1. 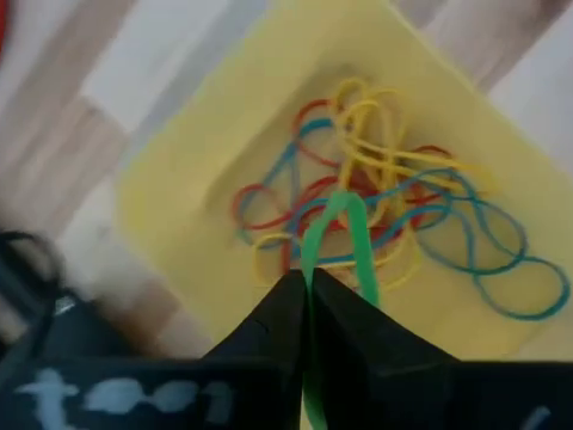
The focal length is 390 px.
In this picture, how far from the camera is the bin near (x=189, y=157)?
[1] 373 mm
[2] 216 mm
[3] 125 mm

[2]

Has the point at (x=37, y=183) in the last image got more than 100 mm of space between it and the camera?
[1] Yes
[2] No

[1]

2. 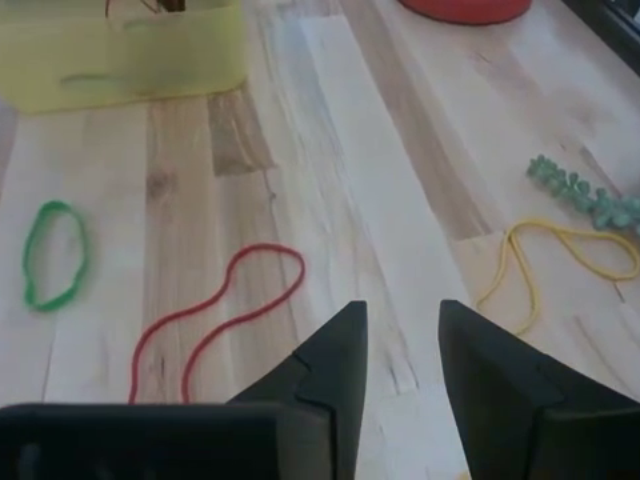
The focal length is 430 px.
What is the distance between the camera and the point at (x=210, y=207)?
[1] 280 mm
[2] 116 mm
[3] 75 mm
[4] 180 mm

[1]

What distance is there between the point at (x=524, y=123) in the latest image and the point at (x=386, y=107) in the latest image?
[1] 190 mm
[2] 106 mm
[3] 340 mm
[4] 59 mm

[2]

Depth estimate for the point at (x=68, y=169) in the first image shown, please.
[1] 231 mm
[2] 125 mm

[1]

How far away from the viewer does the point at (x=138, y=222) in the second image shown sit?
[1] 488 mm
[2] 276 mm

[2]

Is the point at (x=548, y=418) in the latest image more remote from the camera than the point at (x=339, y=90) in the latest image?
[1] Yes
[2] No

[2]

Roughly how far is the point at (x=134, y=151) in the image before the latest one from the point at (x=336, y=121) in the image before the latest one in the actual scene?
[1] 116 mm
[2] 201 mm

[1]

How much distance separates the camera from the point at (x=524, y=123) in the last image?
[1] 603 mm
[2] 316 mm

[2]

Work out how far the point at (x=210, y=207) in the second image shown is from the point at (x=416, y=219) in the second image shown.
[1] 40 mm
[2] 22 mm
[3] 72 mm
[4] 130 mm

[4]

